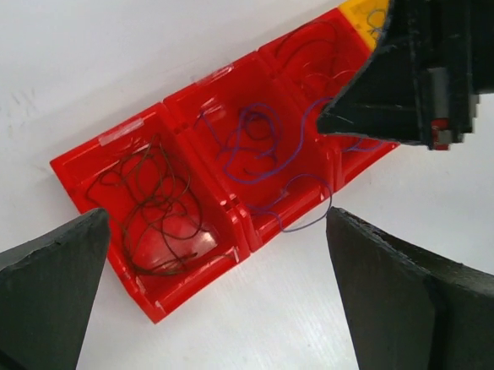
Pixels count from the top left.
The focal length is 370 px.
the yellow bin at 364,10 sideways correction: right 173 millimeters
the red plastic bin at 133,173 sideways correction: left 103 millimeters
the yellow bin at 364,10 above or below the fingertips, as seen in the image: above
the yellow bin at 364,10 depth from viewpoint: 451 millimeters
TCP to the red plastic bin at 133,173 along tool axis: 183 millimeters
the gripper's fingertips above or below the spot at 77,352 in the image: above
